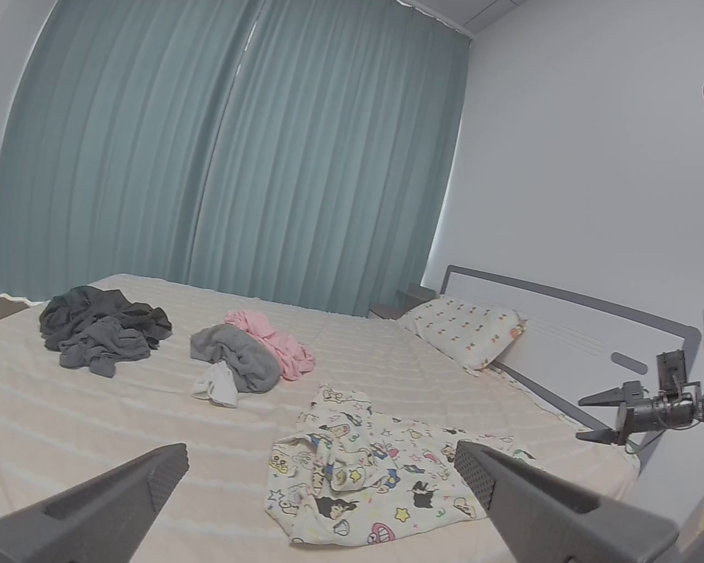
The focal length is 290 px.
From the camera's point of view, is pixel (266, 194) or pixel (429, 122) farther away?
The more distant is pixel (429, 122).
Checking: how far is pixel (229, 234) from my camera right now in feet?
Roughly 5.6 feet.
Which one's further back, pixel (106, 147) or pixel (310, 526)?
Pixel (106, 147) is the farther one.
